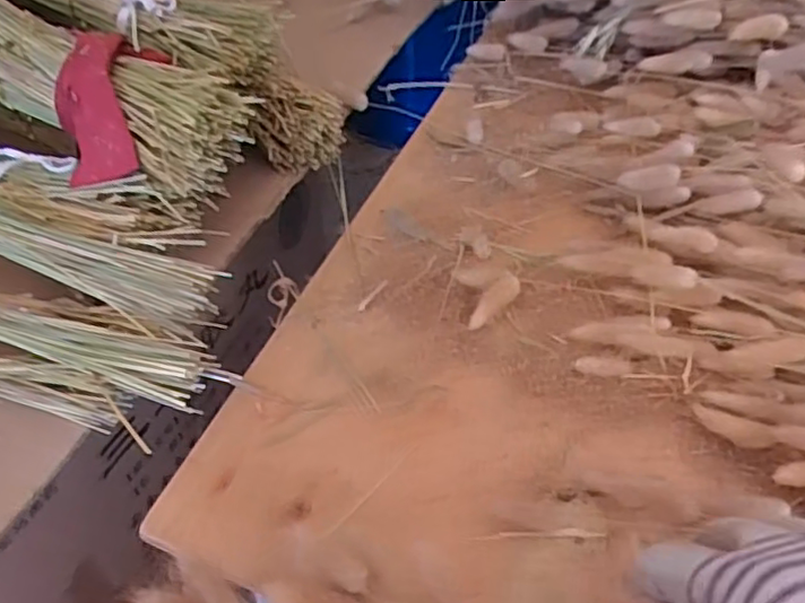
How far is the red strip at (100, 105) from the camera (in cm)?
48.8
